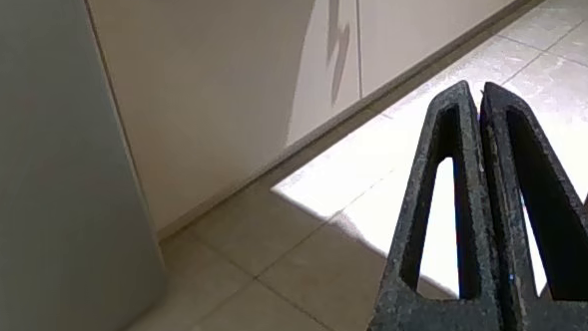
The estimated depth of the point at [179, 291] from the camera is 132 cm.
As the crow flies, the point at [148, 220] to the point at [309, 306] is 33 cm.
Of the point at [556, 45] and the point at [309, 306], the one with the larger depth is the point at [556, 45].
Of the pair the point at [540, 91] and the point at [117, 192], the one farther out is the point at [540, 91].
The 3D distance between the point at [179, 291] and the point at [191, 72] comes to 42 cm.
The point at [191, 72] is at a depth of 122 cm.
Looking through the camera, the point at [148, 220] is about 118 cm away.
